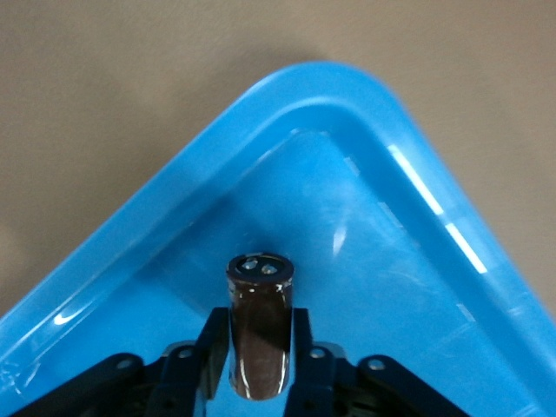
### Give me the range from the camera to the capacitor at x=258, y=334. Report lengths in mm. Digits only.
136

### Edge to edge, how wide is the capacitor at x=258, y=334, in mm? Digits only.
24

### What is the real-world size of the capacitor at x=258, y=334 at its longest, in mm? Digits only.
63

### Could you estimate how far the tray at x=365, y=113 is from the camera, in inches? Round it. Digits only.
4

